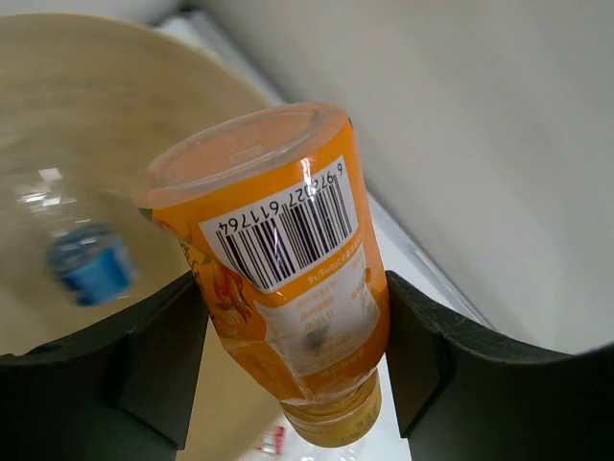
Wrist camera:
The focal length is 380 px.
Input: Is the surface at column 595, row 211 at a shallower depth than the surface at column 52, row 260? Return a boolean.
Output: False
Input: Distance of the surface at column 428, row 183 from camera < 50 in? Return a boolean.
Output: True
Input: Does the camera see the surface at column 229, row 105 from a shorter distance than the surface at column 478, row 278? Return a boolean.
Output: True
